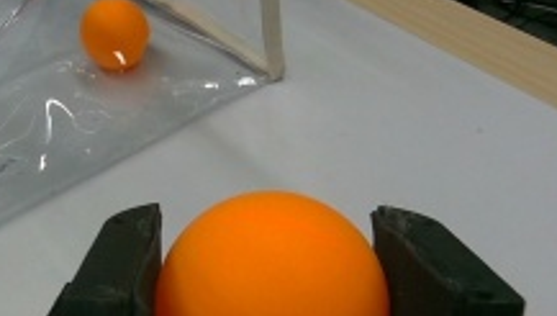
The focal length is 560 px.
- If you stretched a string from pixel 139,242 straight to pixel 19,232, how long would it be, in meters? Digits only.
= 0.180
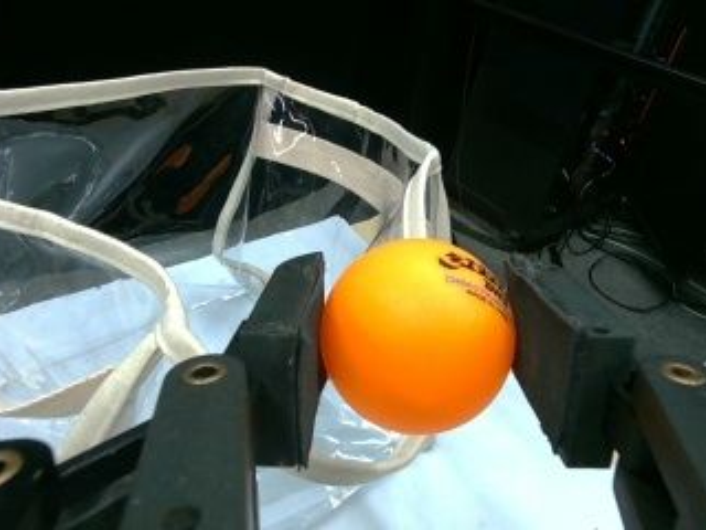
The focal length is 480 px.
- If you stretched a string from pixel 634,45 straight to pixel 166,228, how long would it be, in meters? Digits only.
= 1.585
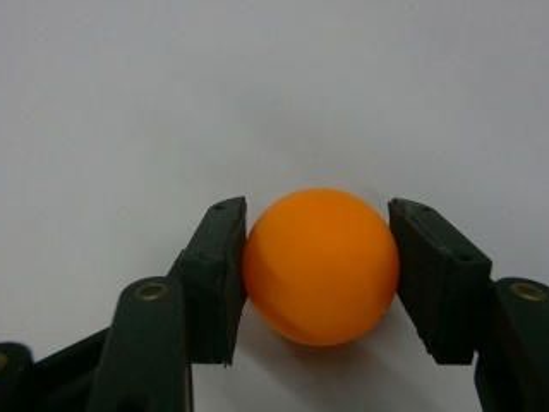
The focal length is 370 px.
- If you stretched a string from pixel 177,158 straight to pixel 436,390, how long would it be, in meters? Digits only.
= 0.110
